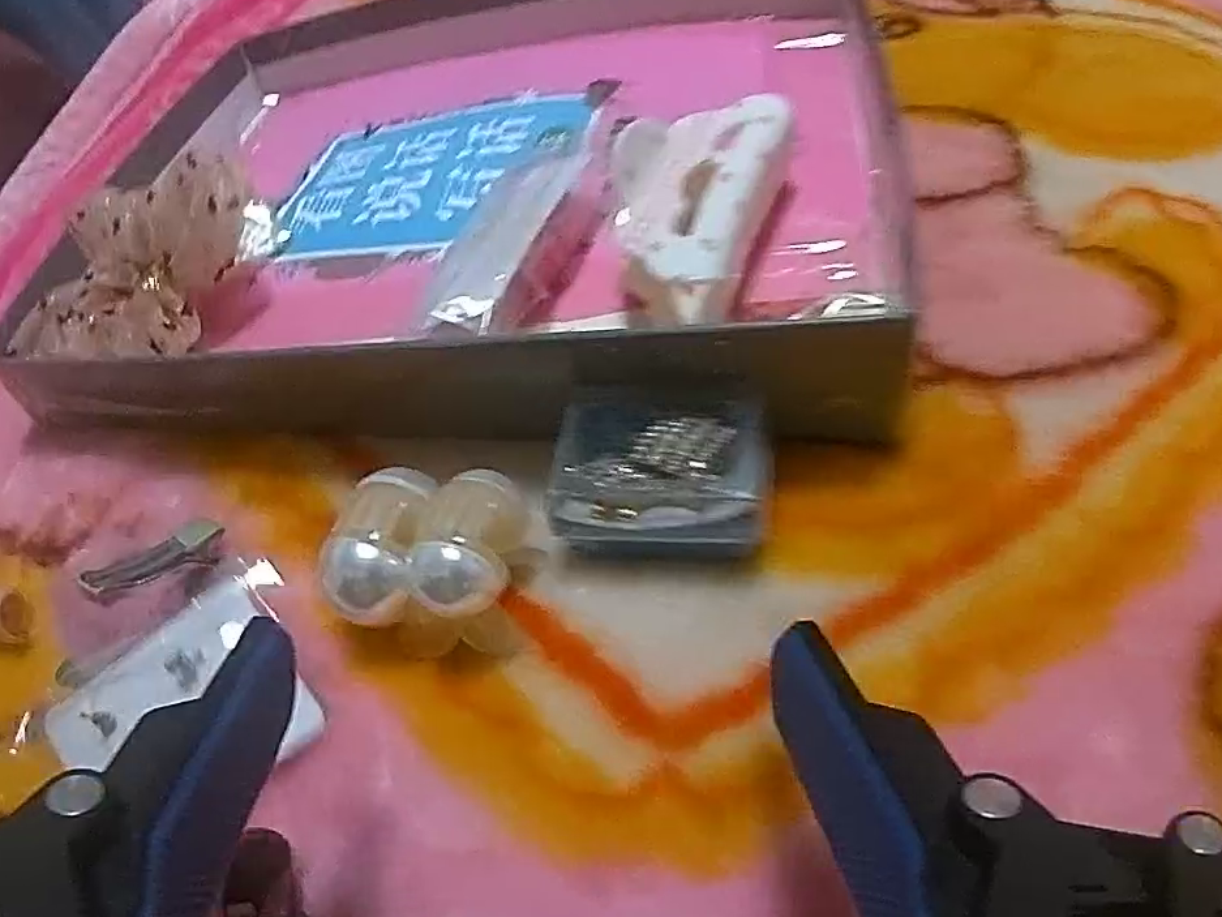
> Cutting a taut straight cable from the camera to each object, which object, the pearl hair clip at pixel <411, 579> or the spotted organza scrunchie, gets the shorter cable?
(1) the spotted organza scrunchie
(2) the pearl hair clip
2
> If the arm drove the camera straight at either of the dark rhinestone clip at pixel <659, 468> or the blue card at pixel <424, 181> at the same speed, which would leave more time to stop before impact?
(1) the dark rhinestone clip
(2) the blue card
2
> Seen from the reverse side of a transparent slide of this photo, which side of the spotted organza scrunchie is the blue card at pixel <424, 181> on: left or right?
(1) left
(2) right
1
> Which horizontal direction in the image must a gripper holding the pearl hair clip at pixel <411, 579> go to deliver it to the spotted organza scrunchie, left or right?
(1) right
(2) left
2
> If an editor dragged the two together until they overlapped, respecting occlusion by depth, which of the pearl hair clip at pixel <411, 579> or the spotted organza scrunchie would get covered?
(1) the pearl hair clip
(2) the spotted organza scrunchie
2
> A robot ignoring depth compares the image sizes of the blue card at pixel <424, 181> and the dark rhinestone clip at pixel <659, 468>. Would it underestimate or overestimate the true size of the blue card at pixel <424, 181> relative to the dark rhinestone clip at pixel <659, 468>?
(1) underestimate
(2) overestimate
1
